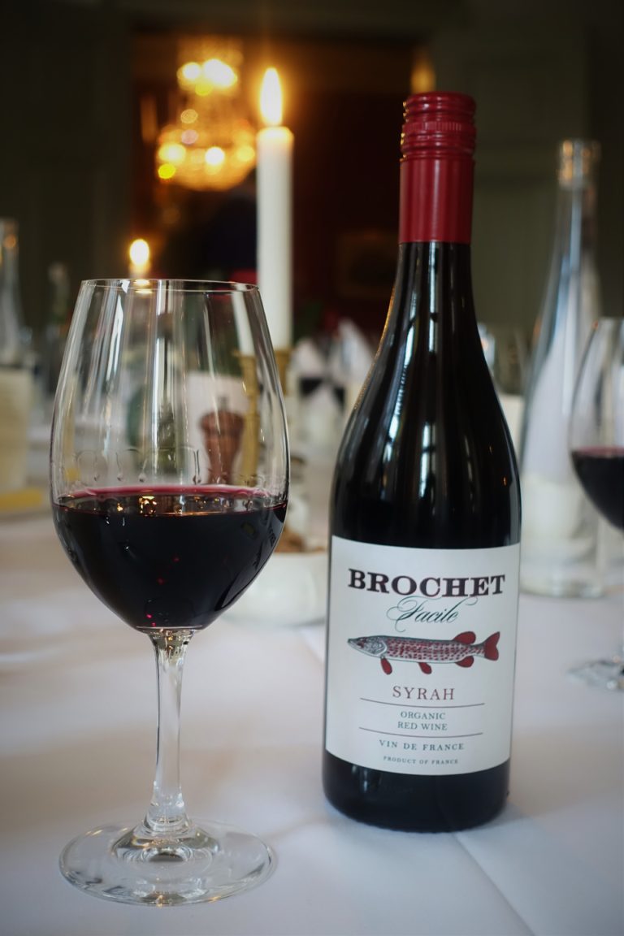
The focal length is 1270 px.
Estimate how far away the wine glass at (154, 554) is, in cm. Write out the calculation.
Opposite edges: (169, 278), (169, 903)
Real span: about 23.1 cm
Span in the image = 903 - 278 = 625 px
Depth = focal length * real span / span in the image = 1270 * 23.1 / 625 = 46.9 cm
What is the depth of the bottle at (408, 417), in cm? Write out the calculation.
Opposite edges: (436, 92), (417, 830)
Real span: about 31.3 cm
Span in the image = sqrt((436 - 417)^2 + (830 - 92)^2) = 738 px
Depth = focal length * real span / span in the image = 1270 * 31.3 / 738 = 53.9 cm
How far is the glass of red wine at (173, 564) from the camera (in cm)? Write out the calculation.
Opposite edges: (169, 281), (169, 906)
Real span: about 23.1 cm
Span in the image = 906 - 281 = 625 px
Depth = focal length * real span / span in the image = 1270 * 23.1 / 625 = 46.9 cm
